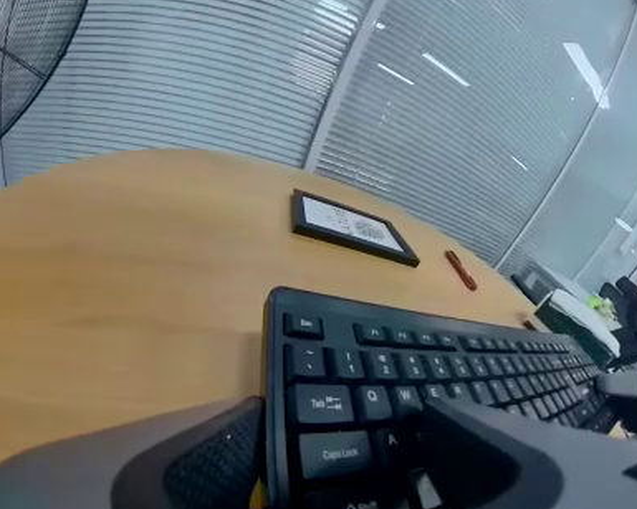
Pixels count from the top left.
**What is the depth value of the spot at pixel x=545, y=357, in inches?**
Roughly 5.6 inches.

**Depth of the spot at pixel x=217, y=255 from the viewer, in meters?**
Roughly 0.236 meters.

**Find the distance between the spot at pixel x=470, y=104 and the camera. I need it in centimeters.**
Roughly 68.3 centimeters.

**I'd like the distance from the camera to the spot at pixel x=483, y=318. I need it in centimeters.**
Roughly 32.1 centimeters.

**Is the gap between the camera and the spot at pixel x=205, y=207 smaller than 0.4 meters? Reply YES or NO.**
YES.

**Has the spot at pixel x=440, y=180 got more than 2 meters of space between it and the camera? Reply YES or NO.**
NO.

